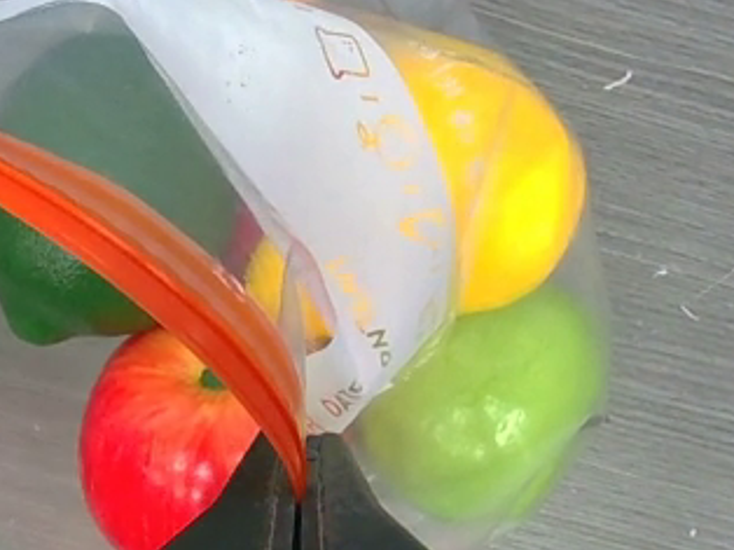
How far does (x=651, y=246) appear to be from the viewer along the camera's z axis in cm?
34.6

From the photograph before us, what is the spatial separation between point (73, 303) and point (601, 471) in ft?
0.666

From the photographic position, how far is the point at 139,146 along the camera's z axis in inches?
8.59

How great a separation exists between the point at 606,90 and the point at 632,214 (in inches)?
1.84

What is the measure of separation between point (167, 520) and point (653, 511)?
19.3 cm

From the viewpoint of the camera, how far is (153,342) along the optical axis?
0.243m

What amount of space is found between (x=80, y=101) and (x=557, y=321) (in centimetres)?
13.5

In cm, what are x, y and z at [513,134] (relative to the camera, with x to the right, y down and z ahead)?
(3.4, -3.2, 22.0)

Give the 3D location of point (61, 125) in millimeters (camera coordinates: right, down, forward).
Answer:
(-74, -36, 220)

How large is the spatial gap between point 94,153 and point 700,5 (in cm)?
24.4

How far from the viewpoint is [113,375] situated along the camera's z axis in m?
0.240

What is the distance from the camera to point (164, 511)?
0.223 m

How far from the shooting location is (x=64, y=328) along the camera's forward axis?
0.236m

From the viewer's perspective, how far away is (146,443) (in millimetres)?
227

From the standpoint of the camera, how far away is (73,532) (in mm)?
310

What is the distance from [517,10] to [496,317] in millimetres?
154

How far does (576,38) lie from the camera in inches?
13.77

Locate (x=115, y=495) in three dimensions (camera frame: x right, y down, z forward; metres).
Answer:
(-0.064, 0.056, 0.228)
